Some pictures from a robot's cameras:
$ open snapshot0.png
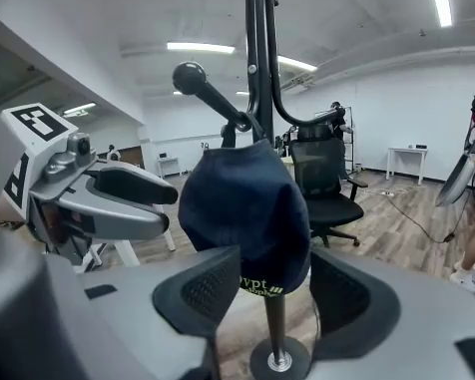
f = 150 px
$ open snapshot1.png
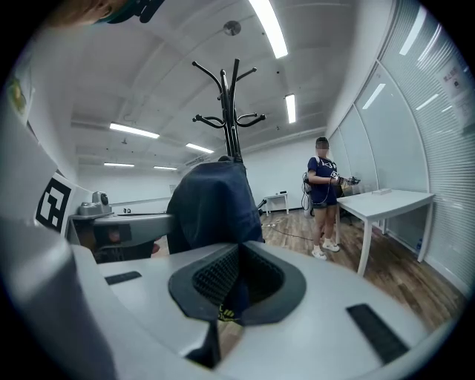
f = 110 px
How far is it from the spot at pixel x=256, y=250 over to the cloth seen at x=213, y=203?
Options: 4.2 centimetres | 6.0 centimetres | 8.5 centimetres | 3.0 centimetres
6.0 centimetres
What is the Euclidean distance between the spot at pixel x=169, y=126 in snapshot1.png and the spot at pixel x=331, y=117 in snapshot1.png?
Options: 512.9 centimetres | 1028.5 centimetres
512.9 centimetres
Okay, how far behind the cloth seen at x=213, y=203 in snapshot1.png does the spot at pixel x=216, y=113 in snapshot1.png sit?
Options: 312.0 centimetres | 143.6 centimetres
312.0 centimetres
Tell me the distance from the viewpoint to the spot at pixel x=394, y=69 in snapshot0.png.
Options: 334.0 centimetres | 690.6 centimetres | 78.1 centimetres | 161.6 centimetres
161.6 centimetres
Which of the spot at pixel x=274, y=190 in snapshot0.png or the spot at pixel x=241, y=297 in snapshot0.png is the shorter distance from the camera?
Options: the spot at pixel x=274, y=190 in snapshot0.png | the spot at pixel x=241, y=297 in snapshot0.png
the spot at pixel x=274, y=190 in snapshot0.png
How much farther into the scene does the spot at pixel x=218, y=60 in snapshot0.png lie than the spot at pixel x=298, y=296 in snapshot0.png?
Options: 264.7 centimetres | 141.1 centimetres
264.7 centimetres
